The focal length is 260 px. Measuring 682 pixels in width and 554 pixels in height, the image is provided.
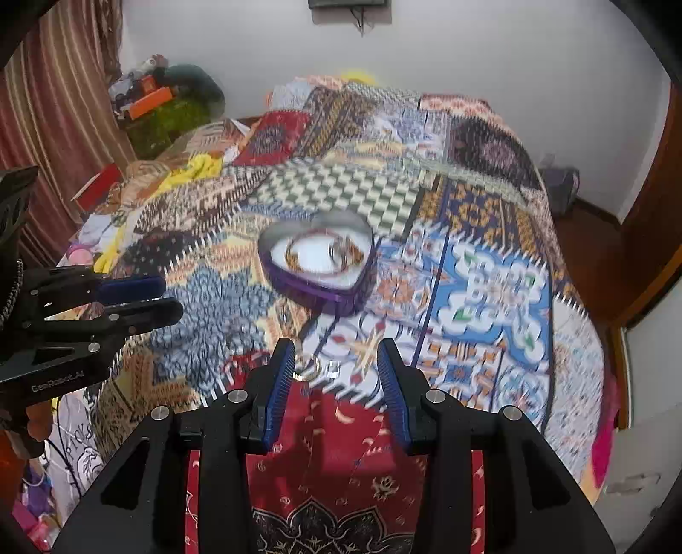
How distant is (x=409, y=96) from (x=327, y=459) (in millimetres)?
922

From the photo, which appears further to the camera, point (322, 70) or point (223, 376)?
point (322, 70)

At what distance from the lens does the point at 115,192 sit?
0.707 meters

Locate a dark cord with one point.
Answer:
(330,331)

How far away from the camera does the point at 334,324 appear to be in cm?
20.1

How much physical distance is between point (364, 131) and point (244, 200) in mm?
367

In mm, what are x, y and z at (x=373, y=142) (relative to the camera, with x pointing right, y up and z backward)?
(88, 302, -510)

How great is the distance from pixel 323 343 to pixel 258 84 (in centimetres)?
172.6

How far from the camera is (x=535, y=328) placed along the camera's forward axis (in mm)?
190

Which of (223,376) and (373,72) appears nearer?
(223,376)

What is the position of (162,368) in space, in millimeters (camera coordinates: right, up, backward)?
(-143, -72, -179)

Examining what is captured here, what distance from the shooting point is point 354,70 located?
1087 mm

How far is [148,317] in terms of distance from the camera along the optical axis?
130 millimetres

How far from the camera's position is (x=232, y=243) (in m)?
0.281

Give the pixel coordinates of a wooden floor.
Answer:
(593, 251)

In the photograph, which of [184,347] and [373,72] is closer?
[184,347]

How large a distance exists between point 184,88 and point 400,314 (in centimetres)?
178.9

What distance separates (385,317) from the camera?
0.671 ft

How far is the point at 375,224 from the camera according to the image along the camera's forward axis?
279 millimetres

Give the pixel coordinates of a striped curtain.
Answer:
(51, 106)
